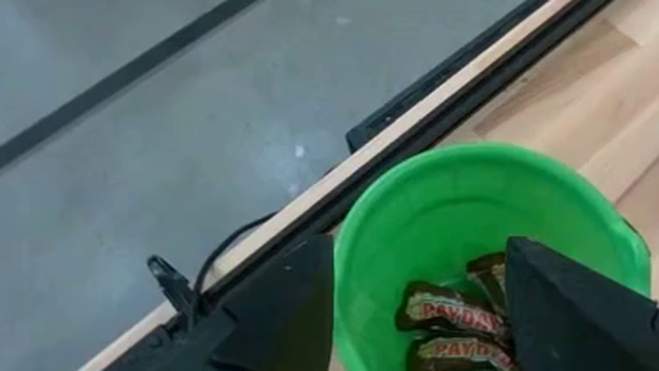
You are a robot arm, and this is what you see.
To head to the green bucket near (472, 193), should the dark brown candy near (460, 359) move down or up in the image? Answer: up
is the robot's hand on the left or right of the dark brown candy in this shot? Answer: left
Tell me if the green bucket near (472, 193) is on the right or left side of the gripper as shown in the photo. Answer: right
